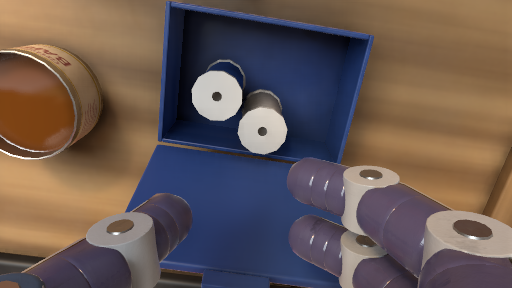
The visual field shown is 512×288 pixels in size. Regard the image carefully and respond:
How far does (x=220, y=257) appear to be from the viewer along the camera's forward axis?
0.160m

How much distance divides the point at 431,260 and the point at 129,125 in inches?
9.45

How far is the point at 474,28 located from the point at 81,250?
269 mm

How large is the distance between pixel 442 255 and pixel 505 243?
13 mm

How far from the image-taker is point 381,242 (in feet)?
0.294

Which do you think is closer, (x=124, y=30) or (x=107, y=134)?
(x=124, y=30)

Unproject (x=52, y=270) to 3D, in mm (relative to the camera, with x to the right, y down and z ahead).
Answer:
(-48, 30, 82)

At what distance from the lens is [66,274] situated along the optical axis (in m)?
0.082

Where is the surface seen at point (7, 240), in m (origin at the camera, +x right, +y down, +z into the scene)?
(-0.219, 0.085, 0.305)

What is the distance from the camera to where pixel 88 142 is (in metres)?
0.271

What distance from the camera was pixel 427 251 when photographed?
2.92 inches

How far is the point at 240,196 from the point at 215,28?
0.388 feet

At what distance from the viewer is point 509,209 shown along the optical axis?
27.6 cm

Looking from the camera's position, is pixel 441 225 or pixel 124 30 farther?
pixel 124 30

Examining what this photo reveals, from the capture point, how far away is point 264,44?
0.790 ft

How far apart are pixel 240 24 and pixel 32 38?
14.7 centimetres

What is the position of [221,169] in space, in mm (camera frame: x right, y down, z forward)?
(-21, 15, 210)

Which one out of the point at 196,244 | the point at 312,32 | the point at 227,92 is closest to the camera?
the point at 196,244

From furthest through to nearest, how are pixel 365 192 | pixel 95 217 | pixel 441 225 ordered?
pixel 95 217 > pixel 365 192 > pixel 441 225

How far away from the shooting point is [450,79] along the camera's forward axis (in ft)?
0.825

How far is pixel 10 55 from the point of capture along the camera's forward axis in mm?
219

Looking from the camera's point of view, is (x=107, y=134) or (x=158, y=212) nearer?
(x=158, y=212)

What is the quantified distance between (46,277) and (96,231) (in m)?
0.020
